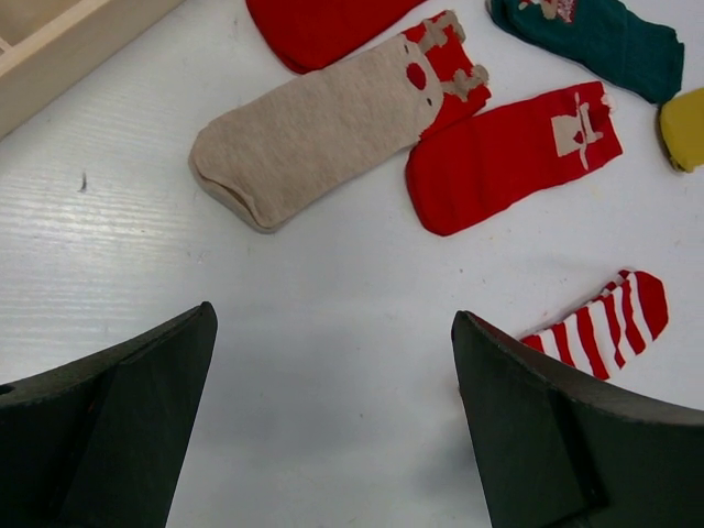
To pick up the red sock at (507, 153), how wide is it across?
The red sock at (507, 153): about 8.0 cm.
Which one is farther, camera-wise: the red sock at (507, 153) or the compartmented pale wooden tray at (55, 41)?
Farther: the red sock
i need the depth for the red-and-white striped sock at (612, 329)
41.4 cm, roughly.
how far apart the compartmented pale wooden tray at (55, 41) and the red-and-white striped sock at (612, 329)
47.9 cm or so.
